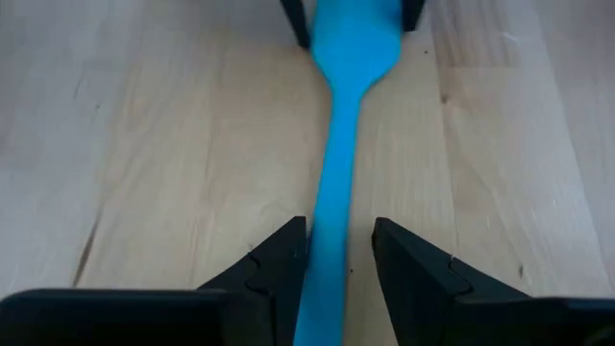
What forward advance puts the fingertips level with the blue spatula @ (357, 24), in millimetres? About 54 mm.
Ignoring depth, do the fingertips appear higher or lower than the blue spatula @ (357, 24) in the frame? Lower.
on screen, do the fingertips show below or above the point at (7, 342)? Above.
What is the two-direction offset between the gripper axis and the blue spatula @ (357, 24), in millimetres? 11 mm to the right and 72 mm up.
